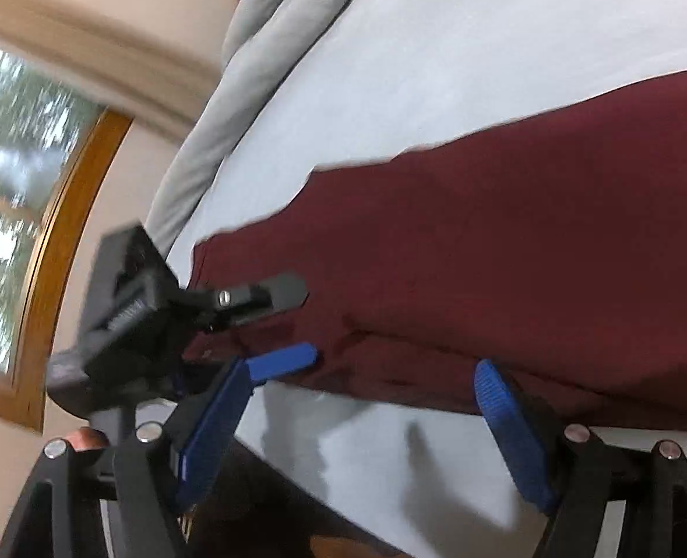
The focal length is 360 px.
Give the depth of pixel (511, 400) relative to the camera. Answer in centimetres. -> Roughly 8.9 centimetres.
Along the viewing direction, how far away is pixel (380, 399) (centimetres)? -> About 24.0 centimetres from the camera.
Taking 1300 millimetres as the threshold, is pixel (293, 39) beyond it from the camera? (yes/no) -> No
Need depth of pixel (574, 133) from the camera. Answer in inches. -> Depth: 7.1 inches.
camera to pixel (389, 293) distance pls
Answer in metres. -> Pixel (389, 293) sits about 0.251 metres away.
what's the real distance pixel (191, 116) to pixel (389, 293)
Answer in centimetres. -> Estimated: 143.6 centimetres.
